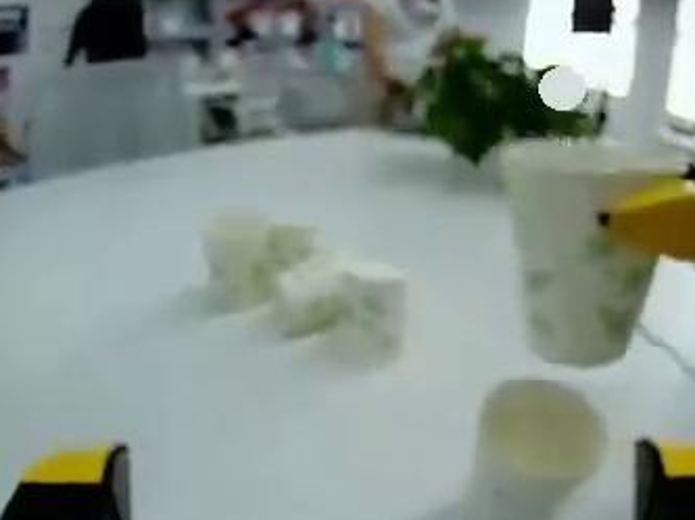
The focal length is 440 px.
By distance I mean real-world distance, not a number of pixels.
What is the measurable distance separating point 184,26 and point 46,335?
500.1 centimetres

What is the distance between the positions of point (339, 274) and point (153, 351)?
18.9cm

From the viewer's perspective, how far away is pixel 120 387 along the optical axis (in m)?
0.334

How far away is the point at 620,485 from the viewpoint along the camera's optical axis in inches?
9.85

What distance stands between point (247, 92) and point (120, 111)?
185.6cm

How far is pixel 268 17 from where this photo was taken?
15.929 feet

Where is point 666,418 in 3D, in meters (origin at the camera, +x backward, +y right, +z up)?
(-0.303, 0.281, -0.142)

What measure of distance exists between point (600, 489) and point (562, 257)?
0.218 m

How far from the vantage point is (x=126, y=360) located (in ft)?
1.203

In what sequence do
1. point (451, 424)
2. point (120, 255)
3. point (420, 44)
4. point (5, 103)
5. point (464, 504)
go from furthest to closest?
point (5, 103) → point (420, 44) → point (120, 255) → point (451, 424) → point (464, 504)

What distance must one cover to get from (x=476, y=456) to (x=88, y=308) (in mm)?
422

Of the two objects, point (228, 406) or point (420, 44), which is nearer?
point (228, 406)

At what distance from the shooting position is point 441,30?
157.5 centimetres

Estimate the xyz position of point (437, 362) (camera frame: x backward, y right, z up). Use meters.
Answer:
(-0.388, 0.080, -0.092)

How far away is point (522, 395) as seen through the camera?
23.0cm

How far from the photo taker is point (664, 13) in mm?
3684

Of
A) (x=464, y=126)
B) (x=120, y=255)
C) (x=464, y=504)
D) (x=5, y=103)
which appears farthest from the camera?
(x=5, y=103)

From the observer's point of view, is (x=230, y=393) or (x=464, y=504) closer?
(x=464, y=504)

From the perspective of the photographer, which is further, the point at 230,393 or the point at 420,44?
the point at 420,44

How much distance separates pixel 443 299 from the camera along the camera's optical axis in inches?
19.14

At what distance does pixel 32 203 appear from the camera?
744 mm

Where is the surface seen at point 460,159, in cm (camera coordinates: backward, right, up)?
(-109.7, 28.7, 25.6)

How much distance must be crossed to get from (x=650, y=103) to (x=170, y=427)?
5746 millimetres
